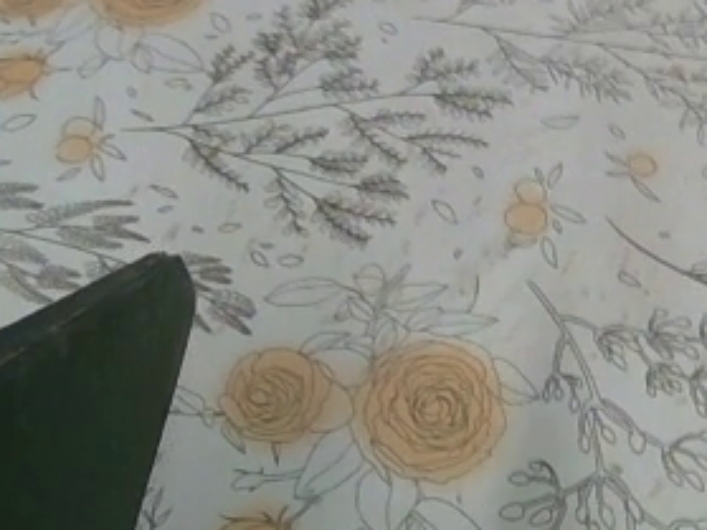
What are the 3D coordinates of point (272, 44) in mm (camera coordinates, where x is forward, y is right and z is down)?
(329, -27, -73)

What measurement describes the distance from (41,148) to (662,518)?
0.682 ft

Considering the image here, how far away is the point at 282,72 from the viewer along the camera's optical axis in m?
0.323

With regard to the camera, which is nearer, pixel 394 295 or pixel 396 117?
pixel 394 295

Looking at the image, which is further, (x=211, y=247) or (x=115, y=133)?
(x=115, y=133)

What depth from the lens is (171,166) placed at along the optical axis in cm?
30.6

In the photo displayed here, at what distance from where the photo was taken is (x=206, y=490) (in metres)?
0.256

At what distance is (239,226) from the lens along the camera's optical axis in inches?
11.57

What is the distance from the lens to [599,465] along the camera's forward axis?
0.251m

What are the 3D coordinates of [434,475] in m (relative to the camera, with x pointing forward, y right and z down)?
(0.253, 0.021, 0.052)

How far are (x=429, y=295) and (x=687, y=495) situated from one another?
87 millimetres

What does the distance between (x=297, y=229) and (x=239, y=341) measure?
0.038 meters

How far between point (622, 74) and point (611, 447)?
0.128 metres

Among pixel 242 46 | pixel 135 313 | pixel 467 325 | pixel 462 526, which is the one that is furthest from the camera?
pixel 242 46

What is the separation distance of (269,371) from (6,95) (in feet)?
0.427

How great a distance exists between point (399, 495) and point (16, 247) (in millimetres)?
130

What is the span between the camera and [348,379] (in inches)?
10.55

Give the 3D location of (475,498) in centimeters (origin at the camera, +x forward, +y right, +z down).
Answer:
(24.9, 3.1, 5.7)

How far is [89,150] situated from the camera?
311mm

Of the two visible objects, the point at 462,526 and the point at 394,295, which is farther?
the point at 394,295

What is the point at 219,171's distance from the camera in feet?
0.999

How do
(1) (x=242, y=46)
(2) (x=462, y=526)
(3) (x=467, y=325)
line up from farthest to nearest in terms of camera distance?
(1) (x=242, y=46), (3) (x=467, y=325), (2) (x=462, y=526)

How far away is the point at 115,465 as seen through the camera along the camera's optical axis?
5.20 inches
